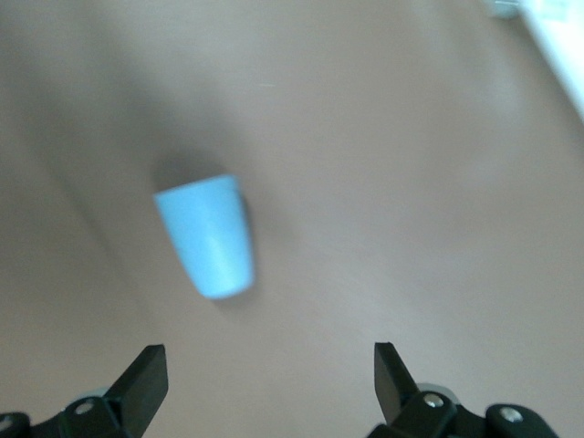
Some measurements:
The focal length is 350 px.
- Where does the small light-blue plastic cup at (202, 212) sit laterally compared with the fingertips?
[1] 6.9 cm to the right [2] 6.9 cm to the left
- 2
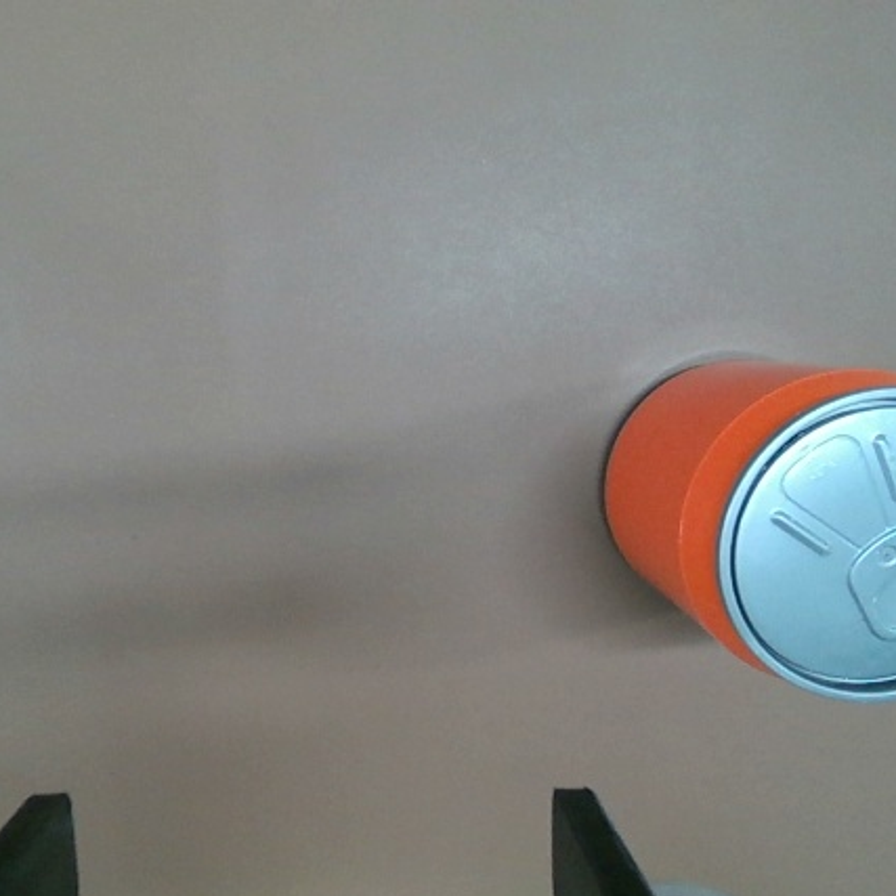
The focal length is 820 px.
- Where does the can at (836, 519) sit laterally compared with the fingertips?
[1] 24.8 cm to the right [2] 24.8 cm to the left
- 1
